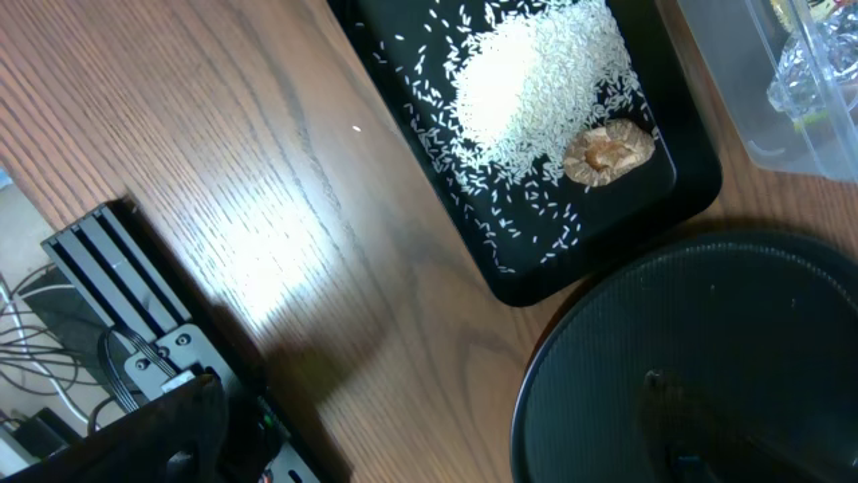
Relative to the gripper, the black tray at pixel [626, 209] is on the right.
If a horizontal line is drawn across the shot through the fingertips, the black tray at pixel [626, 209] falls above it.
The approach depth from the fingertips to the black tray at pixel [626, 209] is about 255 mm.
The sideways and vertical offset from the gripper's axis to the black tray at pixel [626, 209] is 157 mm to the right and 59 mm down.
